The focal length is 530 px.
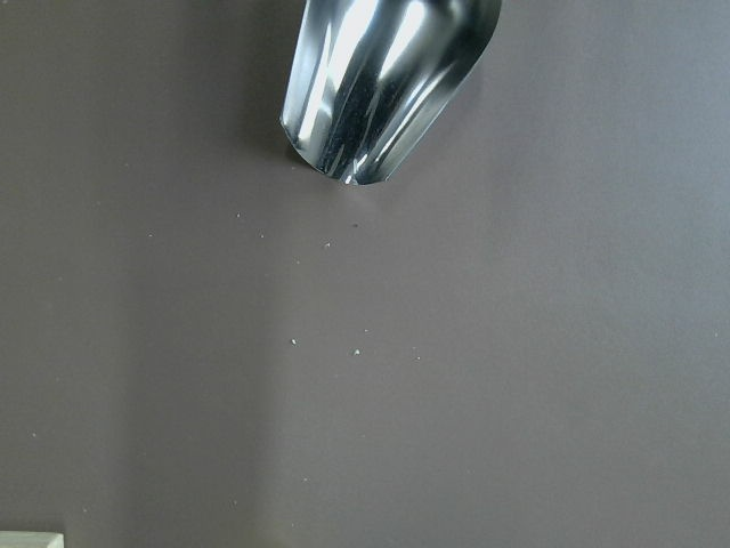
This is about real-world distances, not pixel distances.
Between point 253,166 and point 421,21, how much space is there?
0.125 meters

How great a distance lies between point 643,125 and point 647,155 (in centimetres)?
1.8

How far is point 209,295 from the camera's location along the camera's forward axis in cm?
32.3

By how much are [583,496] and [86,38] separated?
1.354 feet

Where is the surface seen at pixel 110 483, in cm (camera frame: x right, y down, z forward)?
(-16.2, 13.3, 33.2)

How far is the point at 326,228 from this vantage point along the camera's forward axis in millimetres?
320

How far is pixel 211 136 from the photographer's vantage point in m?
0.315

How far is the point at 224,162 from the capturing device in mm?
316

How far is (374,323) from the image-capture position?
1.064ft

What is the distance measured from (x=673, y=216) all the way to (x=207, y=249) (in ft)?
0.931

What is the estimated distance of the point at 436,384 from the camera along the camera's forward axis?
1.074ft

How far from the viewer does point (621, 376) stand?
0.327 m

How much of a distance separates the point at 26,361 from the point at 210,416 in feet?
0.388

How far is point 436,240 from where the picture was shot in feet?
1.051

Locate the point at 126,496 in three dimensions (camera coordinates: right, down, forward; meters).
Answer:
(-0.152, 0.141, 0.333)

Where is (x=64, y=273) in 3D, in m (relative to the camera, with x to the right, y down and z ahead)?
(-0.184, 0.001, 0.321)

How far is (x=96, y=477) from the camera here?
33.2cm

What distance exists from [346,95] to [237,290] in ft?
0.432
